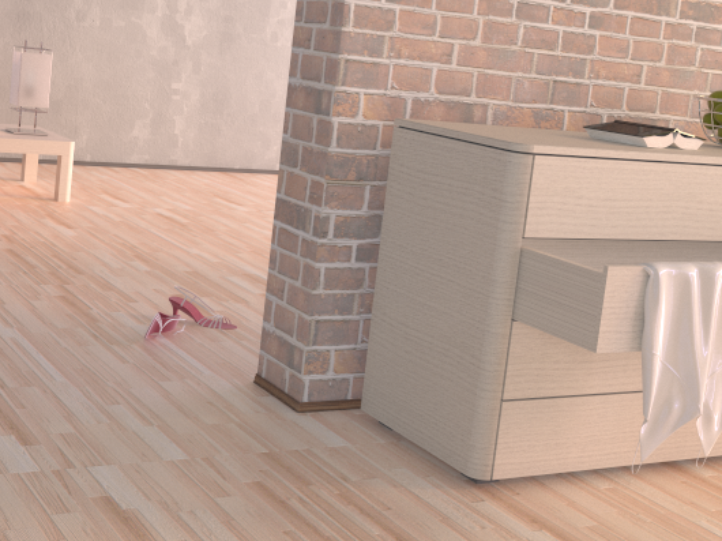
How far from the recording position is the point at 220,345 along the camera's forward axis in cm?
289

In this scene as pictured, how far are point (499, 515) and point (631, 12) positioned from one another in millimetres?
1228

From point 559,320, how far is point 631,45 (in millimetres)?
960

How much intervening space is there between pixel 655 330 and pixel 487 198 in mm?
368

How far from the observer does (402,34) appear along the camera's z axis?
7.85 ft

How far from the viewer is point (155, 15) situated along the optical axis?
232 inches

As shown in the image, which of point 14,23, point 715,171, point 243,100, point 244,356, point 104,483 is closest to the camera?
point 104,483

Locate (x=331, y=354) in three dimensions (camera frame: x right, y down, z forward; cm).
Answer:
(-6, 17, 248)

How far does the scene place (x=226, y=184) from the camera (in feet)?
19.0

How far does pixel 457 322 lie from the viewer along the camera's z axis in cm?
218

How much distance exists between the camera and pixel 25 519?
180 centimetres

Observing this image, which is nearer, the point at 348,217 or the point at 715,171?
the point at 715,171

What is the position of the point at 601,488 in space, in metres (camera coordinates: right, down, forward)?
(0.44, 0.39, 2.24)

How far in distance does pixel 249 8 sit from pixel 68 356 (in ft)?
12.5

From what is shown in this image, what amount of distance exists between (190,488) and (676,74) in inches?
59.8

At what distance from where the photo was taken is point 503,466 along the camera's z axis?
216cm

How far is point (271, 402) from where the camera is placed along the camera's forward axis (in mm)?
2504

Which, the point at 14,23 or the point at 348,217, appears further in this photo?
the point at 14,23

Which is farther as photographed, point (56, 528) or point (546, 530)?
point (546, 530)

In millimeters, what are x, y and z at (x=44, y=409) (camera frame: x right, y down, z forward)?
(-600, 262, 2293)

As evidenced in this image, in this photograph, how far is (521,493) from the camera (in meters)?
2.16

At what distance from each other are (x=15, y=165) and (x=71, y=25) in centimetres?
73

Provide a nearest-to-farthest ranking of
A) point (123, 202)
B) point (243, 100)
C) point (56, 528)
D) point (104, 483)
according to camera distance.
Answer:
point (56, 528) → point (104, 483) → point (123, 202) → point (243, 100)
